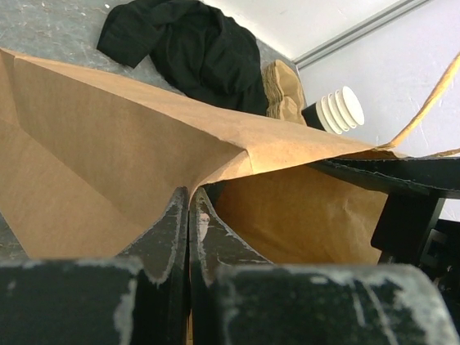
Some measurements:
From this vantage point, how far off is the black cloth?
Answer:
598 millimetres
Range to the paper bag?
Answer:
193 millimetres
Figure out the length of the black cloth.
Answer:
285 millimetres
